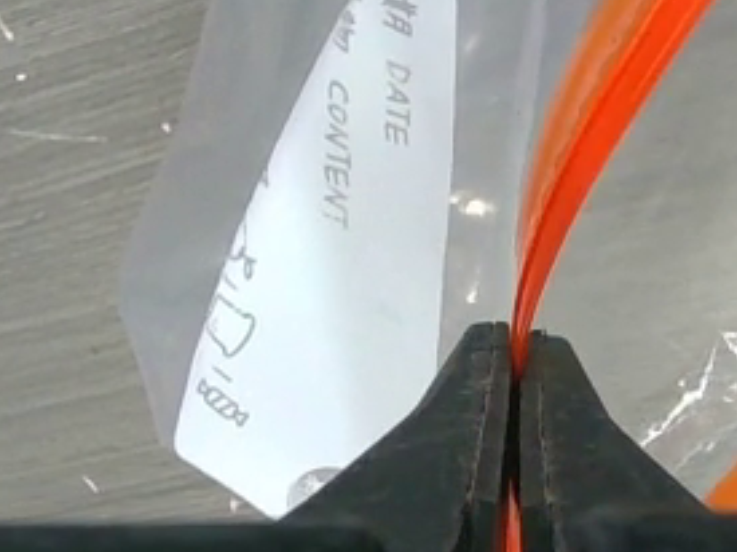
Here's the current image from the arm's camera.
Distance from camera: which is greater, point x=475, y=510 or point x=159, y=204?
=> point x=159, y=204
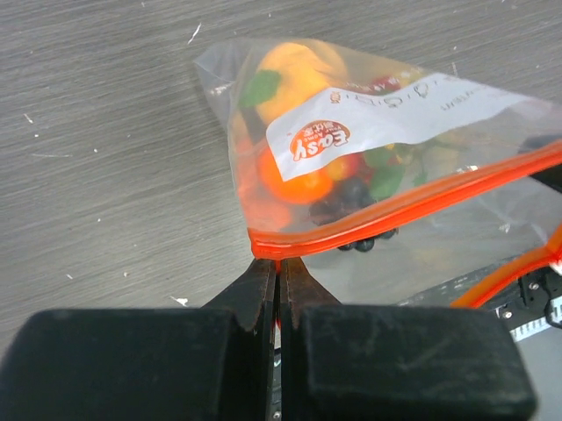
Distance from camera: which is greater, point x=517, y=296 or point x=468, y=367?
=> point x=517, y=296
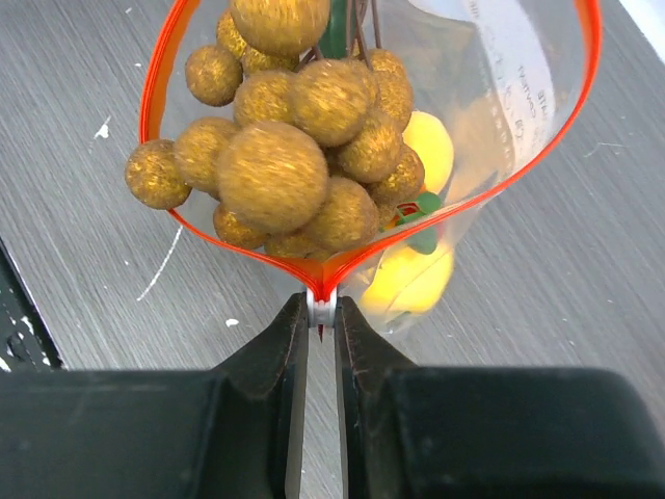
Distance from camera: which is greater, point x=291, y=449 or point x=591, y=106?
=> point x=591, y=106
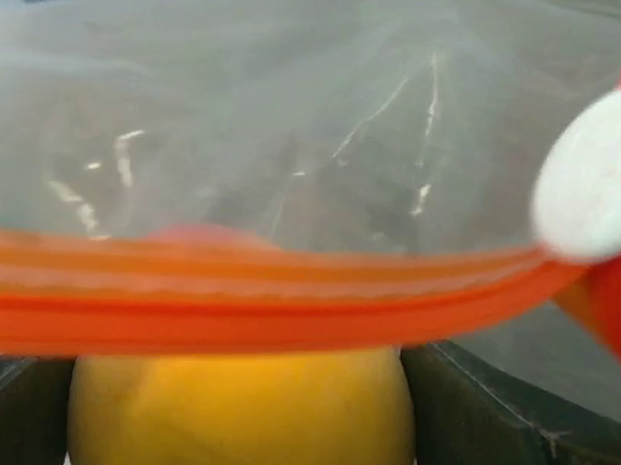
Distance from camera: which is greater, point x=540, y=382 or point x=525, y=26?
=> point x=525, y=26
